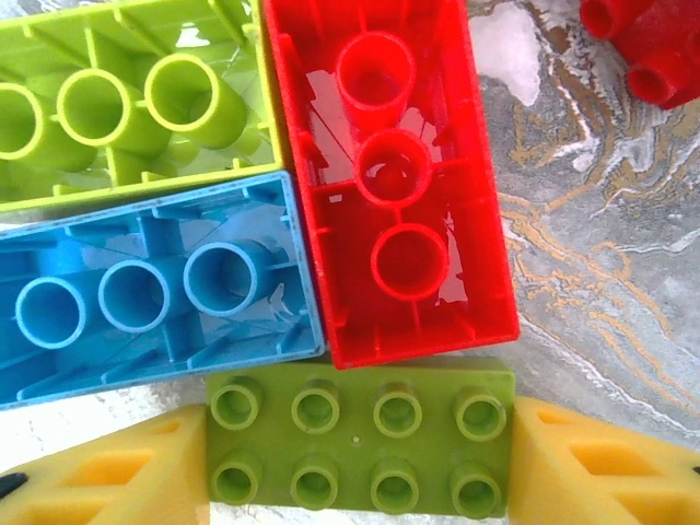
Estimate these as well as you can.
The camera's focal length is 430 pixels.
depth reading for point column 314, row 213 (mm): 72
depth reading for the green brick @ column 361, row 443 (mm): 86
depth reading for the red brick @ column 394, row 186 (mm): 89
